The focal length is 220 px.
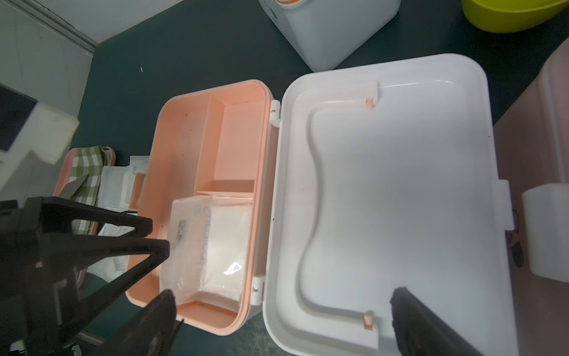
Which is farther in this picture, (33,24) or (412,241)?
(33,24)

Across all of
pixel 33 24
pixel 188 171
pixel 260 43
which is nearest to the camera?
pixel 188 171

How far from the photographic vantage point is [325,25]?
270 mm

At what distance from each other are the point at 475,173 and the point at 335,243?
0.365ft

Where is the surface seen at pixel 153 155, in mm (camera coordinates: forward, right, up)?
(259, -158, 25)

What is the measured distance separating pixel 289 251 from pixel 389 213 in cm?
8.8

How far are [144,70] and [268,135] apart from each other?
21.37 inches

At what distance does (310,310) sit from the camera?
0.177 metres

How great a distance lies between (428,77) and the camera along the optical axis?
189 mm

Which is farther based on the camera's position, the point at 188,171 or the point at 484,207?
the point at 188,171

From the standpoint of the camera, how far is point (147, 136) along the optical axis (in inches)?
19.27

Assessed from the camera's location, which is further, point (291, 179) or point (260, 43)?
point (260, 43)

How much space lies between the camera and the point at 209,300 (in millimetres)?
208

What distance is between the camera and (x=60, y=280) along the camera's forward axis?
0.441ft

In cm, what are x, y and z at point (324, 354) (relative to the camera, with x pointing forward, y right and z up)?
(15.6, 2.8, -11.7)

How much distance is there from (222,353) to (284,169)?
27.4cm

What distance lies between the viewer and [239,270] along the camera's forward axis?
0.204m

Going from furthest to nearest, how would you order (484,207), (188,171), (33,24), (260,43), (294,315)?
(33,24) > (260,43) > (188,171) > (294,315) > (484,207)

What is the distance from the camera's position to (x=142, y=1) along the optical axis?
22.43 inches

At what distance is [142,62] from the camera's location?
0.571 m

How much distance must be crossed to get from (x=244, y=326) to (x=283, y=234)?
0.191 m

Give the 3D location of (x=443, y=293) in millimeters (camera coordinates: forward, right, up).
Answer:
(154, 110, -75)

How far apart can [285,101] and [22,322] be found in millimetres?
234
